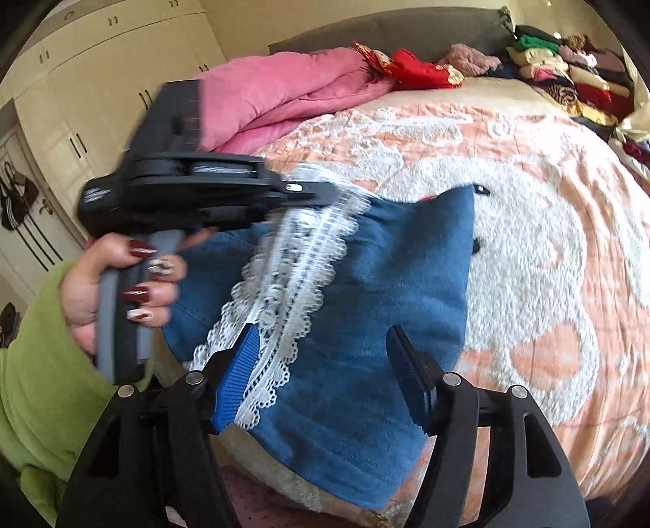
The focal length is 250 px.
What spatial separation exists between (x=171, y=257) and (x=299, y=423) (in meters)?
0.132

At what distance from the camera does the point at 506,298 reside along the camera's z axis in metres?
0.149

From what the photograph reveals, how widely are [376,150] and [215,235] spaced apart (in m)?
0.283

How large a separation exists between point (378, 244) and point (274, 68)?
0.653m

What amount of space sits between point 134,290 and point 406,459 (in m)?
0.185

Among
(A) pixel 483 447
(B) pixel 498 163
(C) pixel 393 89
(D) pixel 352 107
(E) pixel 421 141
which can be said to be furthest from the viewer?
(C) pixel 393 89

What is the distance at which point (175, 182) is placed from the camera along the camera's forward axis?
9.5 centimetres

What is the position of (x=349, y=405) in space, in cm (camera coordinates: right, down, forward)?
(1.7, 8.7, 13.8)

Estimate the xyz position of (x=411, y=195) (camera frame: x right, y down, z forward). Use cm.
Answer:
(10.3, -8.3, 26.9)

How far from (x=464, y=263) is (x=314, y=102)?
2.439 feet

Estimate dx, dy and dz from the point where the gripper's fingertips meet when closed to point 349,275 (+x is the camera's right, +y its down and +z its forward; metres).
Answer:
(0.018, -0.030, 0.046)

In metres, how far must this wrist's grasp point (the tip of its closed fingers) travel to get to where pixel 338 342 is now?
0.033

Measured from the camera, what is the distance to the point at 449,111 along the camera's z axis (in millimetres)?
460

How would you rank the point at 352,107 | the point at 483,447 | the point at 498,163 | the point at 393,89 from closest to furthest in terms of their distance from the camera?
the point at 483,447, the point at 498,163, the point at 352,107, the point at 393,89

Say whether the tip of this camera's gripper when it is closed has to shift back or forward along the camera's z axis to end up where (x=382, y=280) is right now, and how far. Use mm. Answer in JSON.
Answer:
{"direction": "forward", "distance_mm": 36}

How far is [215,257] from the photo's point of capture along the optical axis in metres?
0.262

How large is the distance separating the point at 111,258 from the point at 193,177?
0.226 feet

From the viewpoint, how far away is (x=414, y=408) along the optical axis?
0.239ft

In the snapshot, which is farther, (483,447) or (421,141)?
(421,141)

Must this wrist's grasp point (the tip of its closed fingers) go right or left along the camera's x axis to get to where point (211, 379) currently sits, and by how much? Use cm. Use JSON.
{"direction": "left", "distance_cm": 4.1}

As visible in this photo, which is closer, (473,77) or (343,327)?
(343,327)

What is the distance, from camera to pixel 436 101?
60.2cm

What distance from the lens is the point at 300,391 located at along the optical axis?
5.99 inches

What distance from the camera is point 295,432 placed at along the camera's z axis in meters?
0.133

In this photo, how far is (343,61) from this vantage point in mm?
747

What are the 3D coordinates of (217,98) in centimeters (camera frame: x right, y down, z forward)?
(-25.3, -40.8, 46.2)

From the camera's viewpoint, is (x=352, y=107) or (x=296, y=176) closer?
(x=296, y=176)
